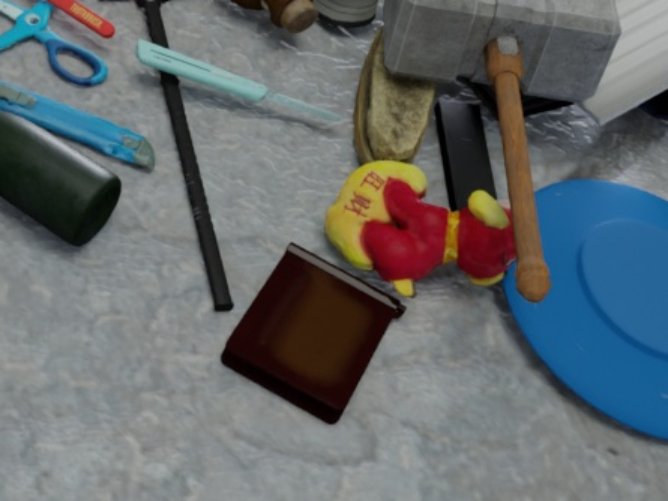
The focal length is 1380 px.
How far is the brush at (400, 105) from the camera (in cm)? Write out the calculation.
Edge pixels: (381, 33), (354, 148)
Actual span across the line of sight ≈ 9.3 cm
Span in pixels = √((381 - 354)² + (148 - 33)²) = 118 px
Depth = focal length · actual span / span in pixels = 1380 · 9.3 / 118 = 108.8 cm
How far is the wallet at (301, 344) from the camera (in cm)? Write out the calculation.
Edge pixels: (347, 271), (275, 393)
Actual span across the line of sight ≈ 9.4 cm
Span in pixels = √((347 - 275)² + (393 - 271)²) = 142 px
Depth = focal length · actual span / span in pixels = 1380 · 9.4 / 142 = 91.4 cm
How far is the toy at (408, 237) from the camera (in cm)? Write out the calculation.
Edge pixels: (333, 202), (510, 266)
Actual span across the line of sight ≈ 13.1 cm
Span in pixels = √((510 - 333)² + (266 - 202)²) = 188 px
Depth = focal length · actual span / span in pixels = 1380 · 13.1 / 188 = 96.2 cm
